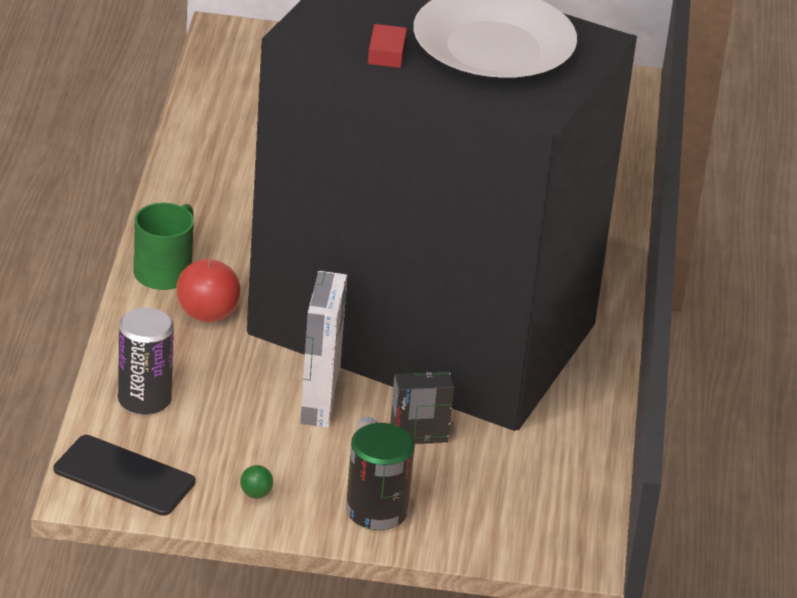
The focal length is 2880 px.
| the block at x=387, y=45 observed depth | 3.4 metres |
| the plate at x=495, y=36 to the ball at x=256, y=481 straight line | 0.6 metres |
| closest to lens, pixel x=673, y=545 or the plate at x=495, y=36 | the plate at x=495, y=36 |
